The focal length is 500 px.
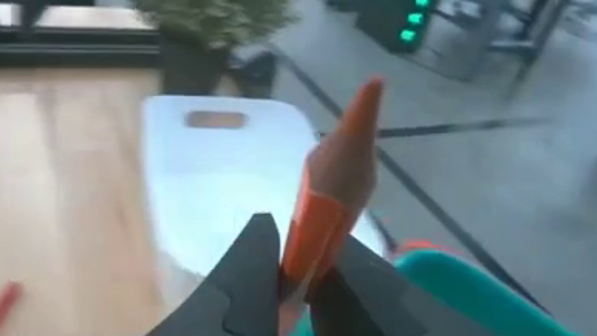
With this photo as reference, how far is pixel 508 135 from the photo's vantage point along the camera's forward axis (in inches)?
104.43

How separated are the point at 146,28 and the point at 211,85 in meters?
0.167

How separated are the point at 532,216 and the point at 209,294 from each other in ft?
7.292

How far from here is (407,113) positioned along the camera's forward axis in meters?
2.544

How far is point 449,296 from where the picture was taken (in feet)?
1.070

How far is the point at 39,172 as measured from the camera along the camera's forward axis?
404 millimetres

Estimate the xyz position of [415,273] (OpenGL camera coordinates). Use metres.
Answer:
(0.068, -0.063, -0.312)

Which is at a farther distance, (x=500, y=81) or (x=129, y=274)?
(x=500, y=81)

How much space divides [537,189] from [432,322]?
2.415 m

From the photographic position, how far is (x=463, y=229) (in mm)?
1882

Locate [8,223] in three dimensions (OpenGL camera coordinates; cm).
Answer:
(-21.7, -4.2, -35.1)

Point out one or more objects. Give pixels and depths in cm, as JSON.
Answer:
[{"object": "shaft", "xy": [314, 234], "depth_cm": 7.6}]

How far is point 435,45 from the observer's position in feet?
11.359

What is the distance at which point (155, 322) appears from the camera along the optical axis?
1.068 ft

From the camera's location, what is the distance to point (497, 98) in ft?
9.949

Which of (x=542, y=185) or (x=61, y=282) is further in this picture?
(x=542, y=185)

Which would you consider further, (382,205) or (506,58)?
(506,58)

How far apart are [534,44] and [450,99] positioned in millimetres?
949
